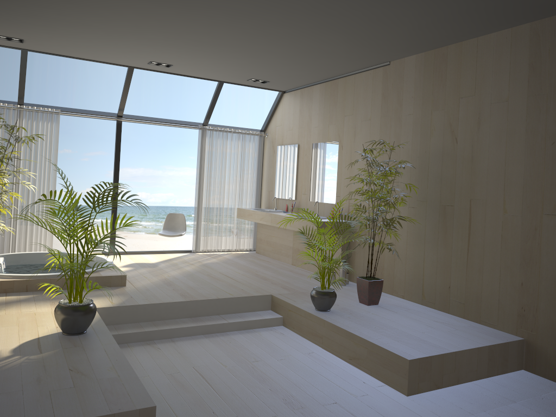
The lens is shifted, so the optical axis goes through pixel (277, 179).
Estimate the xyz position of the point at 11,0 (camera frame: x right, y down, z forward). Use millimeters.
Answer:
(-2434, -1631, 4384)

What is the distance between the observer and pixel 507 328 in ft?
14.0

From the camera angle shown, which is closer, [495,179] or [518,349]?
[518,349]

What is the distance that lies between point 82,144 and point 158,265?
11.5m

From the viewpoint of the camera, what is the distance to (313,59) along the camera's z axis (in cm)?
589

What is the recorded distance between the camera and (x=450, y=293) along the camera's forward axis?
15.9 feet

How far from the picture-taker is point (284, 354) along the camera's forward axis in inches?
165

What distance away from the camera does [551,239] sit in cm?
397

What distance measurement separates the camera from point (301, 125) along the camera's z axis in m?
7.48

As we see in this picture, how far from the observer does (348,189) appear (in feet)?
20.9

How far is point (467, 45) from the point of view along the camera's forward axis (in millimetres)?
4812

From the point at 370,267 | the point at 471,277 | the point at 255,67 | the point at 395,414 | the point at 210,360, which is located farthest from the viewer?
the point at 255,67

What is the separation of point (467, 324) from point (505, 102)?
6.85 ft

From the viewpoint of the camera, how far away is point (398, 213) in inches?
218

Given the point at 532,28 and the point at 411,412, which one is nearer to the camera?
the point at 411,412

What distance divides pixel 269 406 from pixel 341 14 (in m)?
3.24

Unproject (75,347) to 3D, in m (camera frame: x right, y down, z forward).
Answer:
(-1.42, 1.17, 3.36)

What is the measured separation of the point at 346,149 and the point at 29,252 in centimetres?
437

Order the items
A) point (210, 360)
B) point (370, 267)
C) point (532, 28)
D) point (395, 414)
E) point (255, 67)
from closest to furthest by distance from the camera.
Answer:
point (395, 414)
point (210, 360)
point (532, 28)
point (370, 267)
point (255, 67)

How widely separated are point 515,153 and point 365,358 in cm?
223

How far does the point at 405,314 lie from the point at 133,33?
4079 mm

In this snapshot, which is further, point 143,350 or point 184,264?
point 184,264

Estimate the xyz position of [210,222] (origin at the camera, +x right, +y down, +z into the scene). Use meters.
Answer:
(-1.12, 0.72, 7.99)
